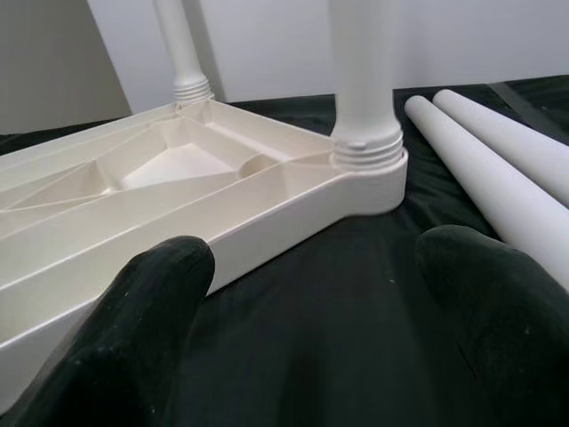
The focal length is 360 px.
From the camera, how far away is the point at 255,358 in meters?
0.17

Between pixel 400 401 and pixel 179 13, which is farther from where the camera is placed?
pixel 179 13

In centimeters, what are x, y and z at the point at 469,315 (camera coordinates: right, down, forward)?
(3.9, 2.2, 7.5)

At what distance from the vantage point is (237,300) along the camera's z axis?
0.20 meters

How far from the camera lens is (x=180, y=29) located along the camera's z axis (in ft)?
1.54

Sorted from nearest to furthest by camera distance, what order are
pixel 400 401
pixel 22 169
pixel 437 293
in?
pixel 437 293, pixel 400 401, pixel 22 169

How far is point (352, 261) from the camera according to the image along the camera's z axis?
21.6 centimetres

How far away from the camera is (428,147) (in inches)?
13.23

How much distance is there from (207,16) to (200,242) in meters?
0.48

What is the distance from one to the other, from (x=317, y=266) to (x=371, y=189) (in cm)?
6.5

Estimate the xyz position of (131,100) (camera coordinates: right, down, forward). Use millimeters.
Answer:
(-241, -172, 565)

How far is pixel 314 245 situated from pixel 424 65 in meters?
0.35

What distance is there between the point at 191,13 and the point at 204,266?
0.50 meters

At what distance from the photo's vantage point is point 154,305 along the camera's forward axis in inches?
2.65

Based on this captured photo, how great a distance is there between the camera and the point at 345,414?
0.14 m

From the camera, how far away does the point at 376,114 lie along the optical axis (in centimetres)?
22.0

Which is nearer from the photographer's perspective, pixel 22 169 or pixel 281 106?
pixel 22 169

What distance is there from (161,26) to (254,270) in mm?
399

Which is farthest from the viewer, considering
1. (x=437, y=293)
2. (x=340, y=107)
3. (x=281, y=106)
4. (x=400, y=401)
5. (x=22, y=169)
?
(x=281, y=106)

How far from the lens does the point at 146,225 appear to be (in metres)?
0.21

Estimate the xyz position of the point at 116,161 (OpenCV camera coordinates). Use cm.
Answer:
(-17.2, -4.9, 36.9)
